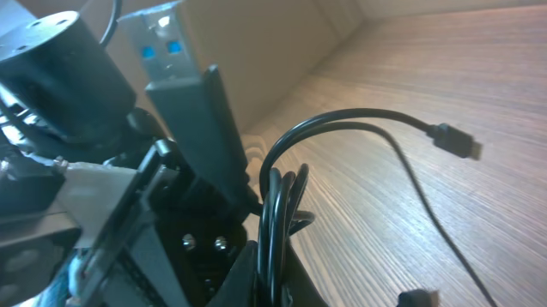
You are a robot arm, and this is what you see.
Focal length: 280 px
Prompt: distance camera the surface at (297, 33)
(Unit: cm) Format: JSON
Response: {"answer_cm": 93.5}

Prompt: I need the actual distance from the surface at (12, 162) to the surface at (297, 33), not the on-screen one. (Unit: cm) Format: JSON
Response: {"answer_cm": 93.8}

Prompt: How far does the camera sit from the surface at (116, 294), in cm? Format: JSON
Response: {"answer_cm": 12.8}

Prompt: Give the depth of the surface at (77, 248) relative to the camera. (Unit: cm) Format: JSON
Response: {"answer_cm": 12.4}

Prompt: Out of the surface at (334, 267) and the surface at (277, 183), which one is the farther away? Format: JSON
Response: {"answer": "surface at (334, 267)"}

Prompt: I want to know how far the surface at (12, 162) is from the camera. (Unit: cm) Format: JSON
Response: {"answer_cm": 11.2}

